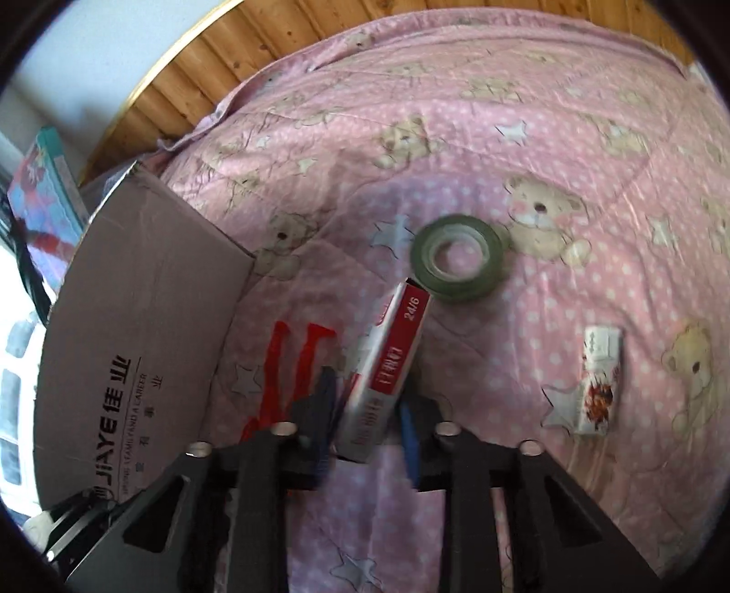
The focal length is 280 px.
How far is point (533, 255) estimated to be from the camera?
0.122 m

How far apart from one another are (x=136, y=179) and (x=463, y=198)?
0.192 m

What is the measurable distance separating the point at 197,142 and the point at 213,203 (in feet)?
1.018

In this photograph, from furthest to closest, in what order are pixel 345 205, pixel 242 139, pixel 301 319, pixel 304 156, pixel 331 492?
pixel 242 139, pixel 304 156, pixel 345 205, pixel 301 319, pixel 331 492

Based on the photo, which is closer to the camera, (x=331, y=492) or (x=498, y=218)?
(x=331, y=492)

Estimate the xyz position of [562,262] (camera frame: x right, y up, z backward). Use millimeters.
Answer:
(101, 20, -114)

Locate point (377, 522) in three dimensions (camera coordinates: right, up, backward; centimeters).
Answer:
(0.8, -10.2, -10.2)

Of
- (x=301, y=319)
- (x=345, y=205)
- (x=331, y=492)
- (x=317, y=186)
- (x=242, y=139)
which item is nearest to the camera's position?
(x=331, y=492)

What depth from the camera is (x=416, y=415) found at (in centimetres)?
8.7

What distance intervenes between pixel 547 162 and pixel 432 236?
101 mm

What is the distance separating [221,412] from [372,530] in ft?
0.397

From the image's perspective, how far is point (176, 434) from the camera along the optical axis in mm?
144

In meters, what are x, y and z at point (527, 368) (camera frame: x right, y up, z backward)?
(0.073, -0.029, -0.105)

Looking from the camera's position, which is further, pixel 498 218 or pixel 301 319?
pixel 301 319

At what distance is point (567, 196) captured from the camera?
0.124 metres

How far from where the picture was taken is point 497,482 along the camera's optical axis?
6.4 centimetres

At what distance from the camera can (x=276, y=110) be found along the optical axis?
32.4 centimetres

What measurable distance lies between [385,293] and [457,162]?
0.104 m

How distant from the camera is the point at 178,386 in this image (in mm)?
148

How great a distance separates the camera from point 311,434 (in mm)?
78

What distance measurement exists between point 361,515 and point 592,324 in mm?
141

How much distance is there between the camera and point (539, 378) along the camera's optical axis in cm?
10.1

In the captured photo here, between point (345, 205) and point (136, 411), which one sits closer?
point (136, 411)
